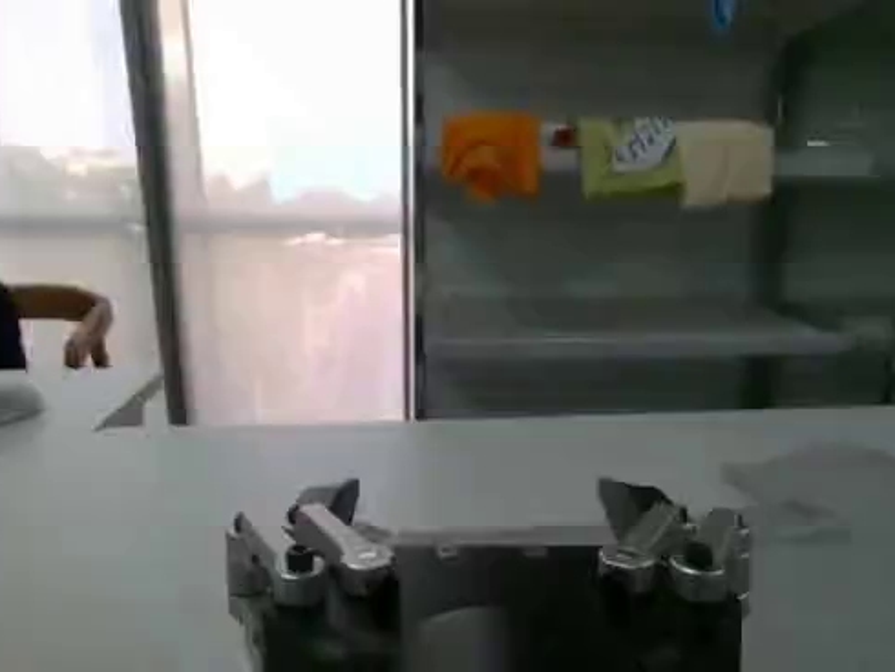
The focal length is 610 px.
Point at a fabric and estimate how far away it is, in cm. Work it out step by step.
Position in the image: (488, 139)
Opposite edges: (442, 157), (537, 157)
Span in pixels = 537 - 442 = 95 px
True span ≈ 17.3 cm
Distance = focal length * true span / span in pixels = 610 * 17.3 / 95 = 111.1 cm
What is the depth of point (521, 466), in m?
0.547
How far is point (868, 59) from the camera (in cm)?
127.7
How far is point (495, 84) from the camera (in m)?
1.437
